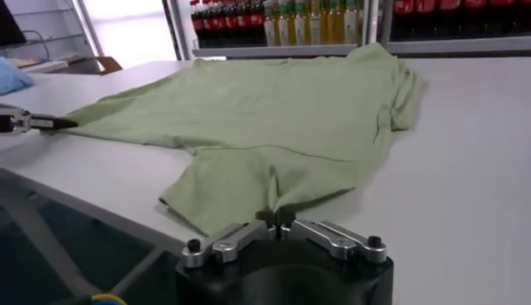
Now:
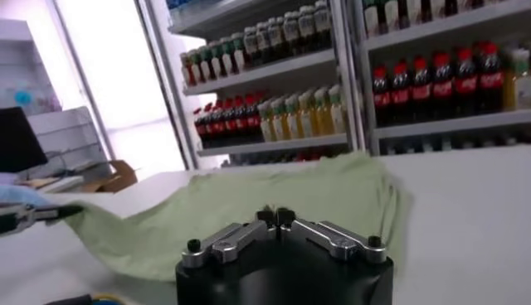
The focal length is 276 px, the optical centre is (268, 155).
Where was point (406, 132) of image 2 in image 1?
[421, 48]
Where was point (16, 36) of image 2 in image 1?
out of view
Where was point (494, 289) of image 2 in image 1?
[501, 167]
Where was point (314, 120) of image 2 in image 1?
[325, 25]
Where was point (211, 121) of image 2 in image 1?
[210, 15]
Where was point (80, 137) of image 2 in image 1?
[63, 25]
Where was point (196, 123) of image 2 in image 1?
[193, 16]
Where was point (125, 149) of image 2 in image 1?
[113, 43]
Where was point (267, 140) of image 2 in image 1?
[270, 44]
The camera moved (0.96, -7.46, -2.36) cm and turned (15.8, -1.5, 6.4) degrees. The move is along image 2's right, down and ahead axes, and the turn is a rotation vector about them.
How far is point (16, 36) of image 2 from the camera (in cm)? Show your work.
Same point in image 1: out of view, so can't triangulate
Depth by eye: about 285.6 cm
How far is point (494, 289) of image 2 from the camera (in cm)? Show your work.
Same point in image 1: (501, 167)
Lens distortion: small
With the camera's turn undone = (501, 167) rotated by (-15.8, 1.5, -6.4) degrees = (527, 218)
Disparity in y = 218 - 289 = -71 px
Pixels from centre = 218 - 155 = 63 px
Depth = (focal length * move down - pixels from centre * move ahead) / disparity = (276 * (-7.46) - 63 * (-2.36)) / (-71) = (-2058.96 - (-148.68)) / (-71) = -1910.28 / (-71) = 26.9 cm
